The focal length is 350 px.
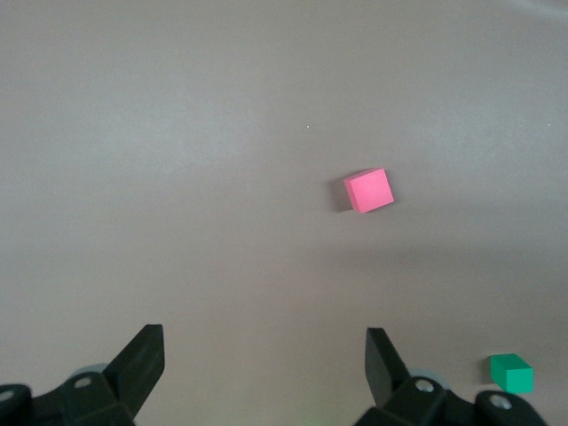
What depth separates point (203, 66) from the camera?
0.59 metres

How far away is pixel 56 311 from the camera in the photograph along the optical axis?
2.171 feet

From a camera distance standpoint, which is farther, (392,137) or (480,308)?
(480,308)

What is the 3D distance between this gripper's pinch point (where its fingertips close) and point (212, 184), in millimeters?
494

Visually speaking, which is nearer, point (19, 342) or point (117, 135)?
point (117, 135)

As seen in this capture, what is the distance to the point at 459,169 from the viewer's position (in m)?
0.62

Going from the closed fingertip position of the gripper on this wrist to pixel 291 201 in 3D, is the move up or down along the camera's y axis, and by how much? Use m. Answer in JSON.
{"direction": "up", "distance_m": 0.091}

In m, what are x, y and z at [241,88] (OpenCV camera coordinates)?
(-0.079, -0.225, 0.601)

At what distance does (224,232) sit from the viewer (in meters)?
0.64

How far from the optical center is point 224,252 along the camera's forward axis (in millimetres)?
646

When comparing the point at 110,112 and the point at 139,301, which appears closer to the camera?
the point at 110,112

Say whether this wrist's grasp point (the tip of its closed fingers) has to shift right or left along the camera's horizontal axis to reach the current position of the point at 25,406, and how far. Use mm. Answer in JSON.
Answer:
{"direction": "left", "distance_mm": 64}

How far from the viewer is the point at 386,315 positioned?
0.67 meters

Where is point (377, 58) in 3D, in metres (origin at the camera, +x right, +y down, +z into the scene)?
(0.158, -0.276, 0.595)

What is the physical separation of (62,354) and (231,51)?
2.181 feet

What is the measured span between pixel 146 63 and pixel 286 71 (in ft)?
0.80

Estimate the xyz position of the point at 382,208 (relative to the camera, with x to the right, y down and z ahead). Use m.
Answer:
(0.177, -0.016, 0.635)

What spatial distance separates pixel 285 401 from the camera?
69.5cm

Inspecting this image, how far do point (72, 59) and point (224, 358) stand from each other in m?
0.61

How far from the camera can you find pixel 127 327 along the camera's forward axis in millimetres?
668

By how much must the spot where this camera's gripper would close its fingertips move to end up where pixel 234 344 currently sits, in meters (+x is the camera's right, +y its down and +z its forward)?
(-0.092, 0.189, 0.510)

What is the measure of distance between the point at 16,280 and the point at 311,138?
0.62m

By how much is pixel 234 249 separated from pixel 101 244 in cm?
25.1

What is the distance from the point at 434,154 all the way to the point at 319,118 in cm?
21.9

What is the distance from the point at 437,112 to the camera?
1.999 feet
